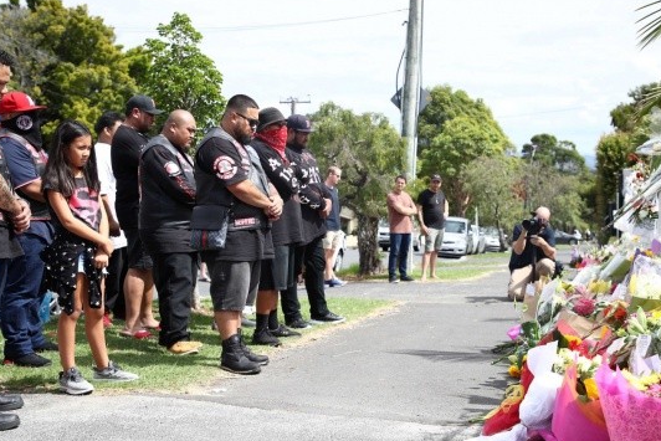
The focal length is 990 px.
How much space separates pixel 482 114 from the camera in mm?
70768

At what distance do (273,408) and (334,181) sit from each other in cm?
859

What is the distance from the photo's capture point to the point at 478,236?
49.1 meters

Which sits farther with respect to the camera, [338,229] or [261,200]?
[338,229]

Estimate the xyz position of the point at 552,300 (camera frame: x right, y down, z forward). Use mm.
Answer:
(1473, 528, 6530)

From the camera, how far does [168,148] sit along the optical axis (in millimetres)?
7880

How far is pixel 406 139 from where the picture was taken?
19938 millimetres

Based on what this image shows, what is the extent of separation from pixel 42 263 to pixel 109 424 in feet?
7.84

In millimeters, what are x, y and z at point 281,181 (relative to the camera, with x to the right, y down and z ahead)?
(-429, -337, 8642)

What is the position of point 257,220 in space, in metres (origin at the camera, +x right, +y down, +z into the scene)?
(-0.55, 0.00, 7.45)

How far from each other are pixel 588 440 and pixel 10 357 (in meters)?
4.76

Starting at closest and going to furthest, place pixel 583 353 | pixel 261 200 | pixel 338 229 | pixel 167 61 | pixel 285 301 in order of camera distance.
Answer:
pixel 583 353, pixel 261 200, pixel 285 301, pixel 167 61, pixel 338 229

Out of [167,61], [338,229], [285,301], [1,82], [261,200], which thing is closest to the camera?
[1,82]

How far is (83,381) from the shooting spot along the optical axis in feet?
20.4

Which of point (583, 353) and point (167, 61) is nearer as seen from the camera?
point (583, 353)

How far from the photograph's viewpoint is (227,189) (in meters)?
7.29

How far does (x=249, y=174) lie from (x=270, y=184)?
2.00ft

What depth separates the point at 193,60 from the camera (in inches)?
478

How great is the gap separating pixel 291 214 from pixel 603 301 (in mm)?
3854

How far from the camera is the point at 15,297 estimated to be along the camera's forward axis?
722cm

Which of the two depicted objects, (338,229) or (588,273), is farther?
(338,229)

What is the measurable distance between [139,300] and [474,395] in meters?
3.26

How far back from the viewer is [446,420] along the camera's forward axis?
605cm
